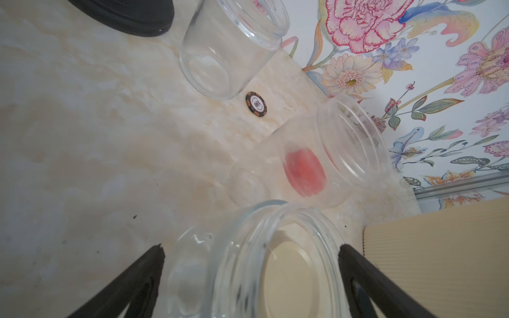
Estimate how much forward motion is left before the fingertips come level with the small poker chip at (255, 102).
Counting only the direction the gripper points, the small poker chip at (255, 102) is ahead of the jaw tips by 8.4 in.

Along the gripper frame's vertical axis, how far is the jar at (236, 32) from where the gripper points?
In gripper coordinates, the vertical correction needed to align with the jar at (236, 32) is 4.2 in up.

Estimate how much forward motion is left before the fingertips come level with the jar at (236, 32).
Counting only the direction the gripper points, the jar at (236, 32) is ahead of the jaw tips by 4.6 in.

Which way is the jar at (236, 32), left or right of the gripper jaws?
From the hand's current position, the jar at (236, 32) is to the left.

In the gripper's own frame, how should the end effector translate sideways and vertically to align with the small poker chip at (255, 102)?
To line the gripper up with the small poker chip at (255, 102) in its own frame, it should move 0.2 in to the right and 1.3 in up.

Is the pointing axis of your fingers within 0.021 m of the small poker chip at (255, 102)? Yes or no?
no

